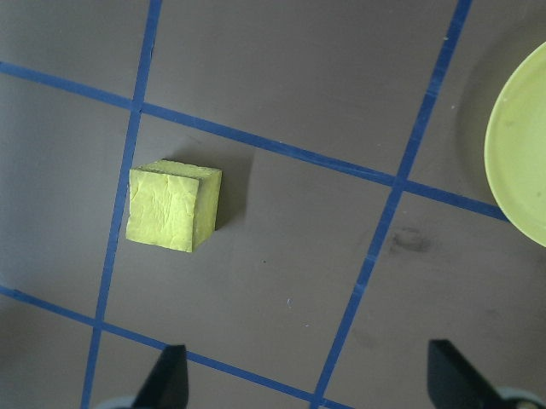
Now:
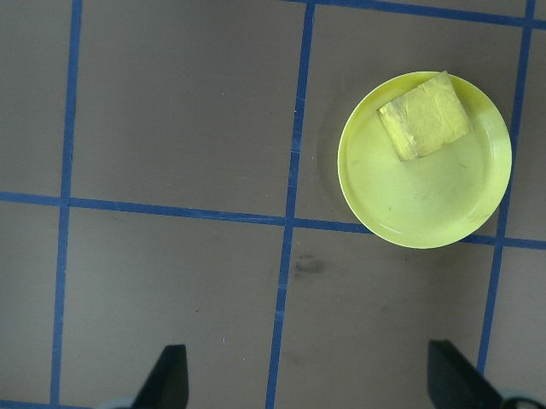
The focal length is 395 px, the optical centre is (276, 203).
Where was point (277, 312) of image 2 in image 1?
[358, 285]
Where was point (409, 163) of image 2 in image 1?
out of view
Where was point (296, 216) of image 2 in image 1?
[410, 177]
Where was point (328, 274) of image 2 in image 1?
[432, 257]
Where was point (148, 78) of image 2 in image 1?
out of view
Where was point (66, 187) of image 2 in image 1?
[140, 88]
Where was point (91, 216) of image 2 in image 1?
[164, 129]
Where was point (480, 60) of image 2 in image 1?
out of view
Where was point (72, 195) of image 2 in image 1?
[146, 100]
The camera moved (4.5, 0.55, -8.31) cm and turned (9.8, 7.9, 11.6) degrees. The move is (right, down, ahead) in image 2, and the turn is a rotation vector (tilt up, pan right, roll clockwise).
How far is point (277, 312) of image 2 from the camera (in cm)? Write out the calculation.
In image 1: (358, 285)
Lens distortion: small
Corrected for the turn = (358, 285) rotated by (-9.8, -7.9, -11.6) degrees = (327, 342)
Disparity in x = 327 - 277 = 50 px
Pixels from centre = 327 - 276 = 51 px
Depth = (focal length · move right - pixels from centre · move ahead) / disparity = (395 · 4.5 - 51 · (-8.31)) / 50 = (1777.5 - (-423.81)) / 50 = 2201.31 / 50 = 44.0 cm
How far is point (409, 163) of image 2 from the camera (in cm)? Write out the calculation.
In image 1: out of view, so can't triangulate
Depth by eye ≈ 43.4 cm
